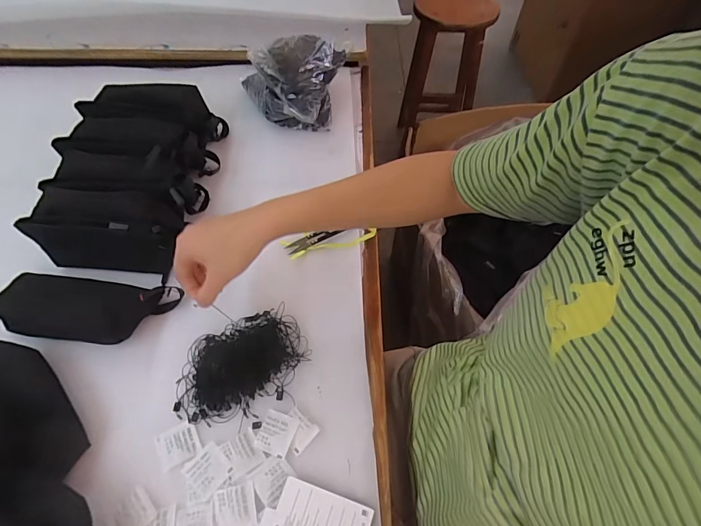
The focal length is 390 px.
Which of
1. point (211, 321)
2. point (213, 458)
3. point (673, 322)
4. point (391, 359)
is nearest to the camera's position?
point (673, 322)

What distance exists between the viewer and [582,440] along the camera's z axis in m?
0.265

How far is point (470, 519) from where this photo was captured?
35.2cm

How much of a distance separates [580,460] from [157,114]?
26.13 inches

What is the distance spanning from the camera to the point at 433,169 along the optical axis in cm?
41.7

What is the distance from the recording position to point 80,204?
1.655ft

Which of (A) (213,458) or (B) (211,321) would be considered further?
(B) (211,321)

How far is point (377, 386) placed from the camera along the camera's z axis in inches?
18.21

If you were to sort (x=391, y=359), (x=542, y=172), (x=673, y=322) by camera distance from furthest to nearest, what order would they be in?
(x=391, y=359) > (x=542, y=172) > (x=673, y=322)

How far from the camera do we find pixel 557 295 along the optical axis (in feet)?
0.923

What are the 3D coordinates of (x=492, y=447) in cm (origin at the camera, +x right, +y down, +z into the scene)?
(12.7, 16.6, 35.2)

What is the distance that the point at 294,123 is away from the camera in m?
0.684

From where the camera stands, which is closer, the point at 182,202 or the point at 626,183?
the point at 626,183

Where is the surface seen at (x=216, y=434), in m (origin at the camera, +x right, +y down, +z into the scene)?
(-0.146, 0.187, 0.426)

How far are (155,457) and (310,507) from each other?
0.567 feet

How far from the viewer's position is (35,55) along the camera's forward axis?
2.567ft

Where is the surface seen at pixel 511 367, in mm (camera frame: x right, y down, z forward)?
(137, 88, 332)

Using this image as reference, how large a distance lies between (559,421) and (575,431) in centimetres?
1.4

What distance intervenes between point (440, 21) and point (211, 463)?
142.8 centimetres

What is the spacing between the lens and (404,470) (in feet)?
1.543

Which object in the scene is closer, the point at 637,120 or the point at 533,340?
the point at 637,120

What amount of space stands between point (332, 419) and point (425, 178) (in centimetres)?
28.3

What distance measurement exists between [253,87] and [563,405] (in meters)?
0.671
